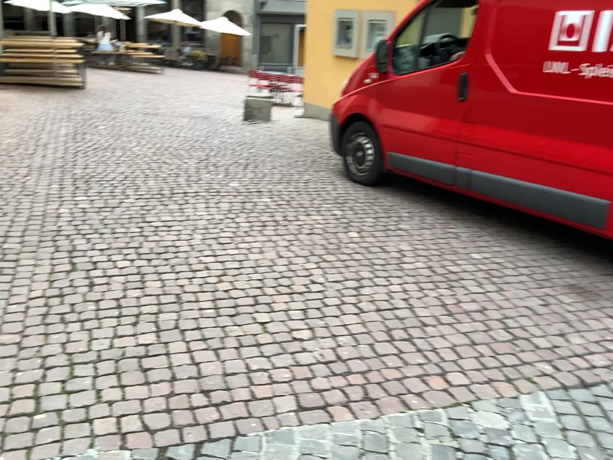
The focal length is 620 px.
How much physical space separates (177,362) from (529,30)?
3250mm

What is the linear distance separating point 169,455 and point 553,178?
3.17 meters

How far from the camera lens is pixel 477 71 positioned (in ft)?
15.1

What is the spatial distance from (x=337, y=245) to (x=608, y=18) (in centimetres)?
222

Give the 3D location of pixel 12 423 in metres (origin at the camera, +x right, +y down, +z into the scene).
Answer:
(-1.13, 0.74, 2.33)

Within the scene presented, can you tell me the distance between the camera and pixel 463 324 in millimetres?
3376

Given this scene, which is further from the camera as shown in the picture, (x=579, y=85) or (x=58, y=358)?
(x=579, y=85)

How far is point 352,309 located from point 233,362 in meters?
0.87

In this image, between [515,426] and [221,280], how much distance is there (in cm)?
187

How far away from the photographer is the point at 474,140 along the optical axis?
4.65 m

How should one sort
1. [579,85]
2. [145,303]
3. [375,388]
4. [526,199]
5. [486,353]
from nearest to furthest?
[375,388] → [486,353] → [145,303] → [579,85] → [526,199]

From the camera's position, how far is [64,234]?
433cm

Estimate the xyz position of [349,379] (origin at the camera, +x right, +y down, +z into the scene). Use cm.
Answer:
(19, 66, 276)

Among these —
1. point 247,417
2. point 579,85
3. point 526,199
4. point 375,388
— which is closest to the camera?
point 247,417

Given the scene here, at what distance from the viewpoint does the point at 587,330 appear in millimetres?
3406

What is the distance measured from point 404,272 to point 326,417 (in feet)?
5.68

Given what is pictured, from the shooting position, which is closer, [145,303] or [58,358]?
[58,358]

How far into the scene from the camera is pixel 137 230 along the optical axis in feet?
14.6

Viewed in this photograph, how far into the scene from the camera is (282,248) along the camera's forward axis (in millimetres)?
4300

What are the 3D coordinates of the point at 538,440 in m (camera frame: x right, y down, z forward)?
(0.90, 0.81, 2.44)

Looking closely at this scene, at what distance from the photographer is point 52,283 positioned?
3557 millimetres

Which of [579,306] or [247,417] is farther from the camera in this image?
[579,306]

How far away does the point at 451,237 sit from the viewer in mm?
4777
